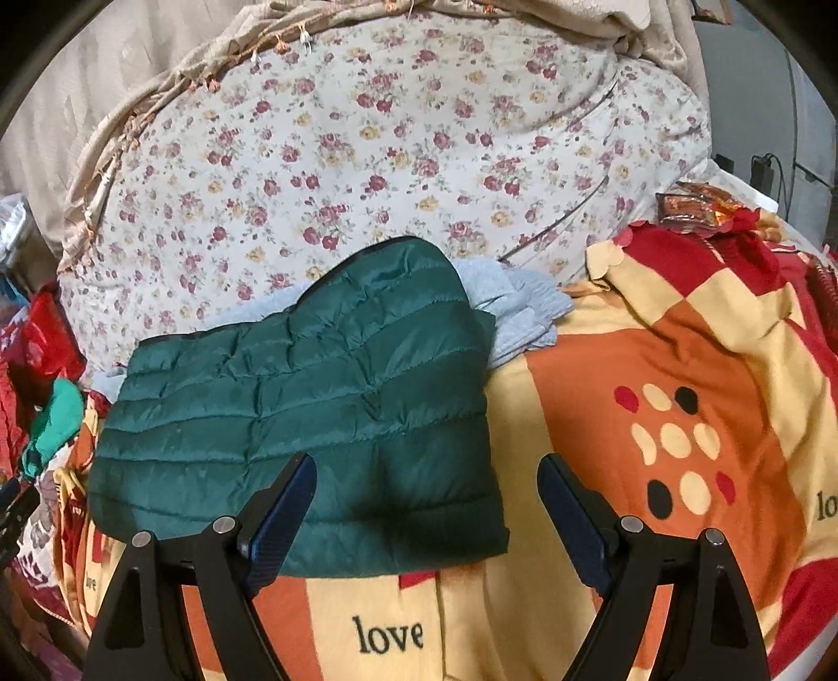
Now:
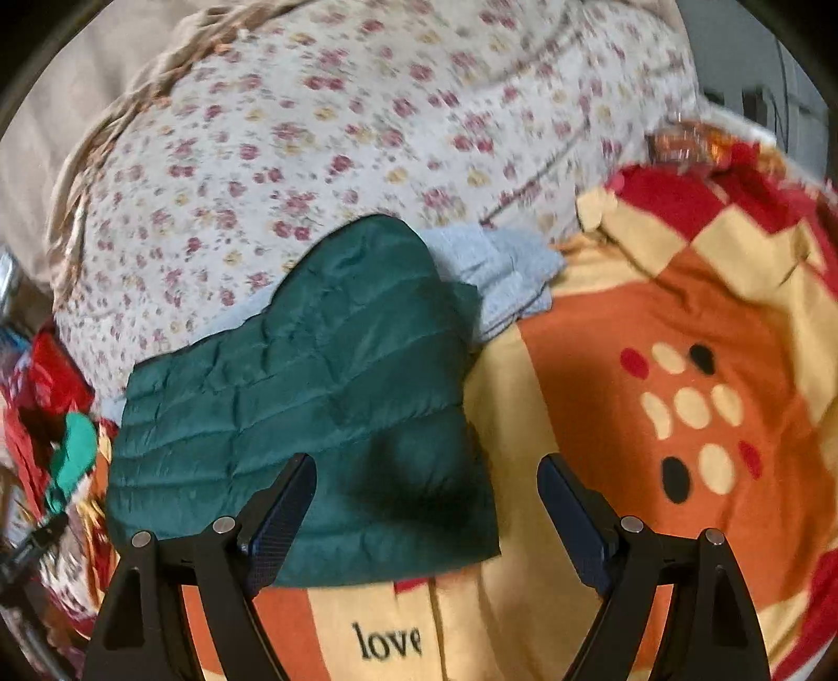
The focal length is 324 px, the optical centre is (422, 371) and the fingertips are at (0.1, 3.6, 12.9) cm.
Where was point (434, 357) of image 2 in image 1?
[467, 370]
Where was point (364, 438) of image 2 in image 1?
[398, 434]
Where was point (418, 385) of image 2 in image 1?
[452, 392]
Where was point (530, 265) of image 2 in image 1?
[542, 303]
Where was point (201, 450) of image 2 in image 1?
[216, 431]
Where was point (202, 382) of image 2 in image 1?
[219, 367]
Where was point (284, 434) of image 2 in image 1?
[311, 425]
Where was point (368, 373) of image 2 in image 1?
[403, 377]
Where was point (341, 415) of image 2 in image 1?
[374, 412]
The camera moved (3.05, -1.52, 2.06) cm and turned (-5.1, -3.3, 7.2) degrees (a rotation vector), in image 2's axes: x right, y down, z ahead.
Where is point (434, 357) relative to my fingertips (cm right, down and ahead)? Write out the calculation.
Same point in image 1: (467, 370)
Lens distortion: small
Without the rotation = (467, 370) rotated by (5.1, 3.3, -7.2) degrees = (484, 334)
Shift in x = 484 - 434 = 50 px
Pixels from centre = 484 - 422 = 62 px
Depth = (focal length × move right - pixels from centre × move ahead) / shift = (324 × 3.05 - 62 × 2.06) / 50 = (988.2 - 127.72) / 50 = 860.48 / 50 = 17.2 cm
Right of the camera = (x - centre x) × depth / focal length = (434 - 422) × 17.2 / 324 = 0.6 cm
Down from the camera = (y - centre y) × depth / focal length = (357 - 371) × 17.2 / 324 = -0.7 cm
From the fingertips = (right, down, depth) - fingertips = (0.6, -0.7, 17.2) - (0.1, 3.6, 12.9) = (0.5, -4.3, 4.3) cm
Between the fingers? no
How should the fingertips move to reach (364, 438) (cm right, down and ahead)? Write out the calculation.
Same point in image 1: (398, 434)
Lens distortion: small
Without the rotation = (398, 434) rotated by (5.1, 3.3, -7.2) degrees = (423, 406)
Shift in x = 423 - 364 = 59 px
Pixels from centre = 423 - 422 = 1 px
Depth = (focal length × move right - pixels from centre × move ahead) / shift = (324 × 3.05 - 1 × 2.06) / 59 = (988.2 - 2.06) / 59 = 986.14 / 59 = 16.7 cm
Right of the camera = (x - centre x) × depth / focal length = (364 - 422) × 16.7 / 324 = -3.0 cm
Down from the camera = (y - centre y) × depth / focal length = (438 - 371) × 16.7 / 324 = 3.5 cm
From the fingertips = (right, down, depth) - fingertips = (-3.0, 3.5, 16.7) - (0.1, 3.6, 12.9) = (-3.1, -0.1, 3.8) cm
Between the fingers? no
